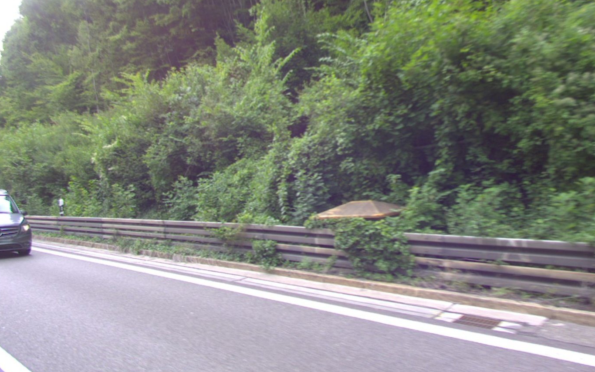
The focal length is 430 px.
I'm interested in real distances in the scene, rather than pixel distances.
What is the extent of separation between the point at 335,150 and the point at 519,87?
3.80 meters

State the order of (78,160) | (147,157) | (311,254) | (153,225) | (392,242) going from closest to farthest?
(392,242) < (311,254) < (153,225) < (147,157) < (78,160)

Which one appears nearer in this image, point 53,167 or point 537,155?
point 537,155

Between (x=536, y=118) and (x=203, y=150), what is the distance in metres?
10.1

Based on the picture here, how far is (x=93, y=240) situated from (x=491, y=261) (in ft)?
42.2

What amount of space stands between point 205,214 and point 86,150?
1270cm

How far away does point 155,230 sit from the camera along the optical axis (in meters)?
12.1

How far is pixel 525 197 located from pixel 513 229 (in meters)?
1.31

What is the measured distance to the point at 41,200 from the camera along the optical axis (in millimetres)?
23057

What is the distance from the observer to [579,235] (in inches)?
198

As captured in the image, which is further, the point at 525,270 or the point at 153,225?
the point at 153,225

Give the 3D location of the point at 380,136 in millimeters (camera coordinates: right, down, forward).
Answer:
(1721, -982, 8867)

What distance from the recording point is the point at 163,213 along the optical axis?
49.9ft

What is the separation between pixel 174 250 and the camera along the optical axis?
1109 centimetres

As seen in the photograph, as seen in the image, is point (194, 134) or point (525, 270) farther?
point (194, 134)

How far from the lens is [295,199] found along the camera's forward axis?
32.1ft

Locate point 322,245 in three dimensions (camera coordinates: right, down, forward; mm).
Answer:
(484, 1082, 8029)

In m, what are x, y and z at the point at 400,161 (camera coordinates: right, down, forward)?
(2.13, -0.49, 8.84)

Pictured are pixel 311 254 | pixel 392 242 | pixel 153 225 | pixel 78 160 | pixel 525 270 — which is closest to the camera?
pixel 525 270

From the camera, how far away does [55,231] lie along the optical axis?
17567mm

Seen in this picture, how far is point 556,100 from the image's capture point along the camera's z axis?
6.09 meters

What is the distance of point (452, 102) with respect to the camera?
24.1 feet

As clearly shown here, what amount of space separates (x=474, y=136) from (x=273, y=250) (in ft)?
14.3
